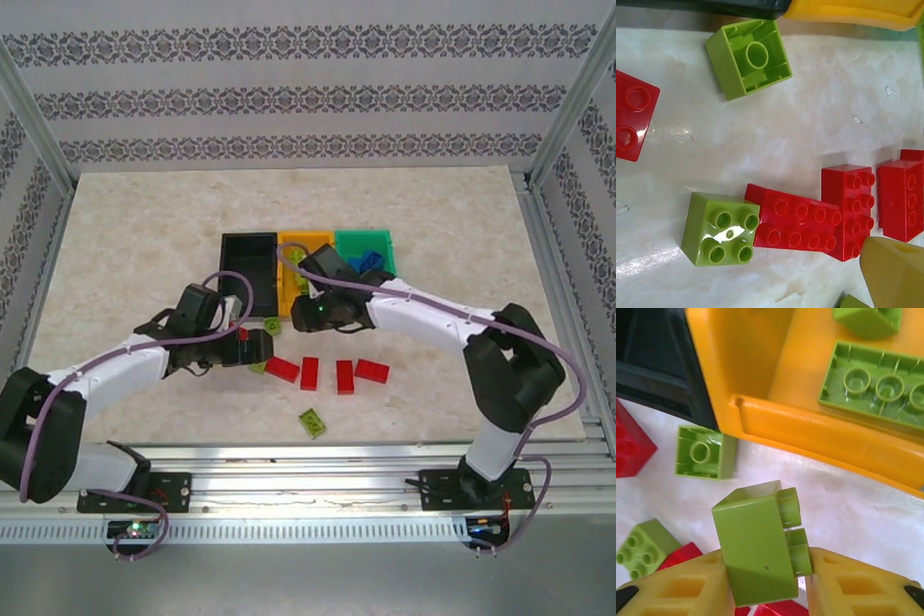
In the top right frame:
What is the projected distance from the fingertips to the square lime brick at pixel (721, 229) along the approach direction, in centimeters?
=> About 2.1 cm
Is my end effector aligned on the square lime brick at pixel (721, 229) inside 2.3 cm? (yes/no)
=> Yes
